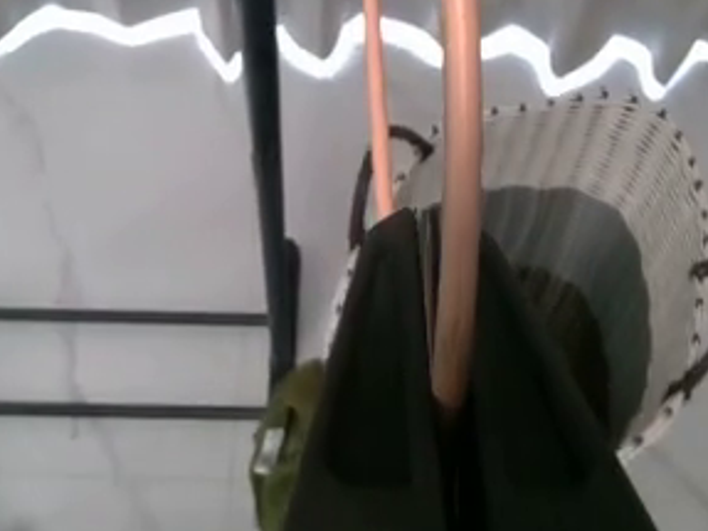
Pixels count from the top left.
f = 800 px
the surface at column 141, row 149 distance to camera: 1.31 metres
the surface at column 600, row 117 distance to camera: 0.86 metres
the surface at column 682, row 240 distance to camera: 0.79 metres
the surface at column 94, row 505 depth from viewpoint: 1.05 metres
depth at the surface at column 82, row 142: 1.32 metres
the surface at column 72, row 72 camera distance: 1.38 metres
the surface at column 38, row 75 distance from viewpoint: 1.37 metres
